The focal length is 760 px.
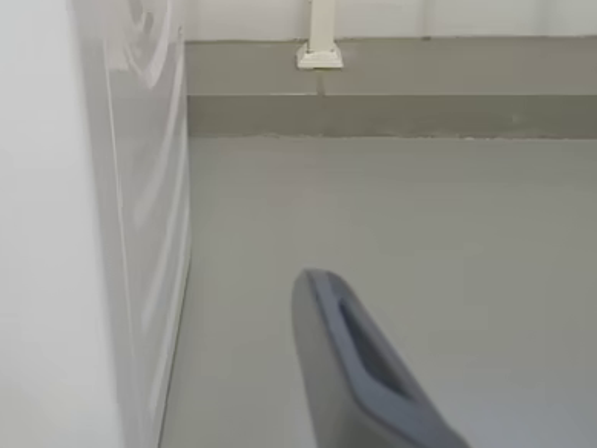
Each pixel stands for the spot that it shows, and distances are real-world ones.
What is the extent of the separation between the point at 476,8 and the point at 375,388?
1319 mm

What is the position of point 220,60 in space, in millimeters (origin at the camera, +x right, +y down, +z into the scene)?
(-128, -266, 1244)

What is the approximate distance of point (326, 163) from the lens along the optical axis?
1.10 meters

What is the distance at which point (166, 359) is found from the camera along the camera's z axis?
2.197 feet

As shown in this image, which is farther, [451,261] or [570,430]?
[451,261]

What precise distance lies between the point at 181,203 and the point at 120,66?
0.35 metres

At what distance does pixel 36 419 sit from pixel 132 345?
77mm

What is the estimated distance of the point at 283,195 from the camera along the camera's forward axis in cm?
102.6

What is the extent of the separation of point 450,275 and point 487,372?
0.487 ft

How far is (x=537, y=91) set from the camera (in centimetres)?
119.0

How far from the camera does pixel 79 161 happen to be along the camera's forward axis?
0.37m

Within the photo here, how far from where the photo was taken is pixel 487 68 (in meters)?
1.25

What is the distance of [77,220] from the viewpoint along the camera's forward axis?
38.7 cm

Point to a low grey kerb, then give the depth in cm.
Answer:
(596,94), 118.7 cm

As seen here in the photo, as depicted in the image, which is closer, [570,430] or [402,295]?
[570,430]

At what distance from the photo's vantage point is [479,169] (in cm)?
110.8

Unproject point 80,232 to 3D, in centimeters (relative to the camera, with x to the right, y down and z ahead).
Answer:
(-11.4, 0.6, 39.0)

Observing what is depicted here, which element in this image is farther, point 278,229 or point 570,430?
point 278,229
